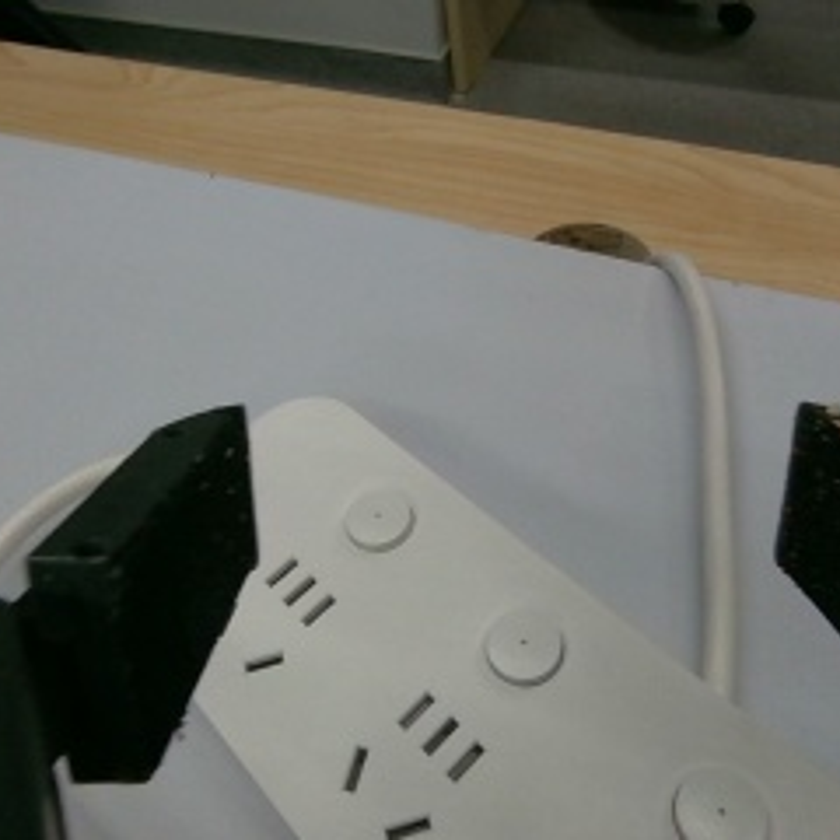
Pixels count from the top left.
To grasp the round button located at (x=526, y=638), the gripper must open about 1.4 cm.
